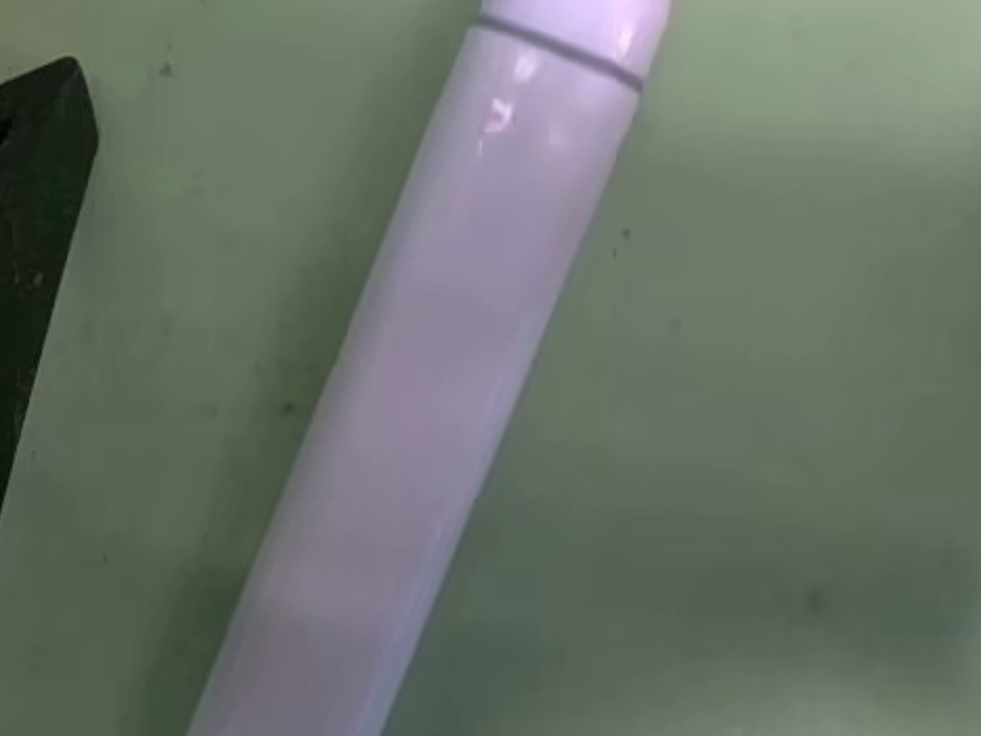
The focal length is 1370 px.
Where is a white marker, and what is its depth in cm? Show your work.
Position in the image: (541, 91)
Edge pixels: (378, 257), (544, 325)
Size in the image = √((544 − 378)² + (325 − 257)²) = 179 px
Actual size ≈ 1.6 cm
Depth = focal length × actual size / size in the image = 1370 × 1.6 / 179 = 12.2 cm
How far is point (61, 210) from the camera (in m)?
0.12
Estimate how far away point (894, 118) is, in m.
0.13
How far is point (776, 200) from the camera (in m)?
0.13
